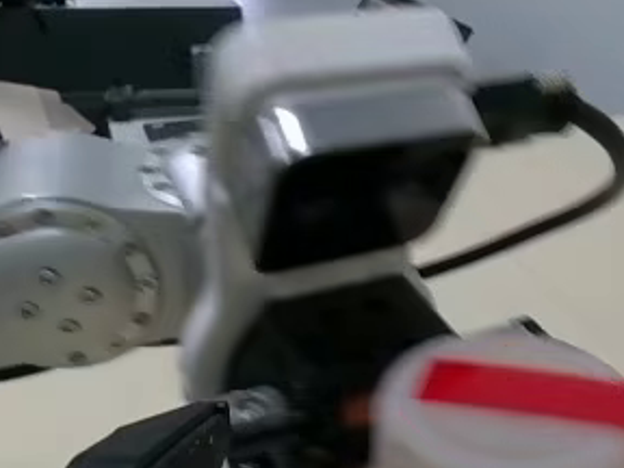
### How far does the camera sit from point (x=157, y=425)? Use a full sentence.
Point (x=157, y=425) sits 9.0 centimeters from the camera.

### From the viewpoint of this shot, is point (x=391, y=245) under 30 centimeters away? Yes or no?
Yes

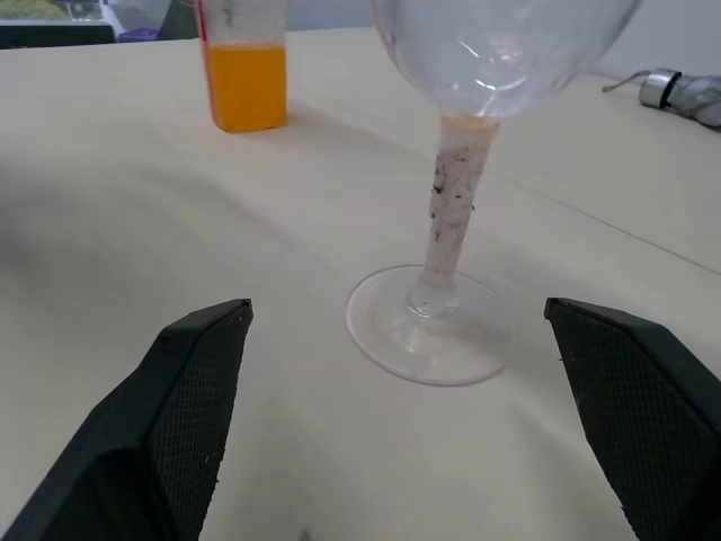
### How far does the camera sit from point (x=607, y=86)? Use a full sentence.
Point (x=607, y=86) sits 50.7 centimeters from the camera.

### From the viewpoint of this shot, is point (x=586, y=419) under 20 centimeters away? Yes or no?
Yes

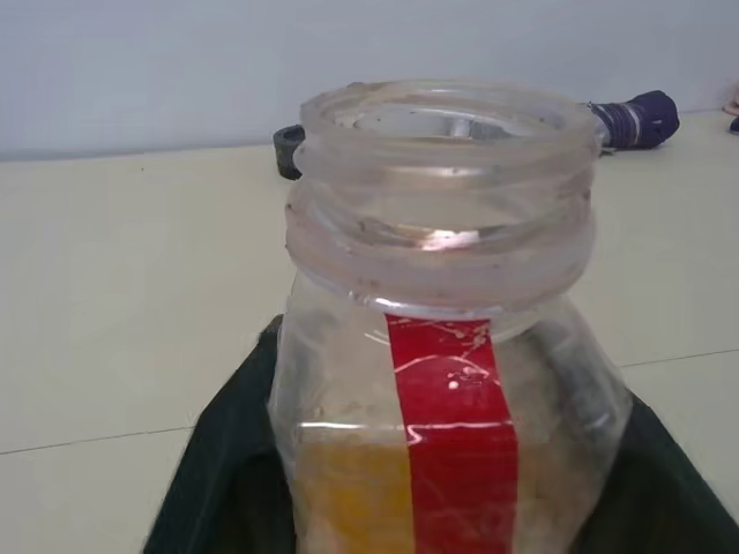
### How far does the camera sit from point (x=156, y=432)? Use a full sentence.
Point (x=156, y=432) sits 20.3 centimeters from the camera.

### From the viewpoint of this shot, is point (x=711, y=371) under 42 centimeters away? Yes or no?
Yes

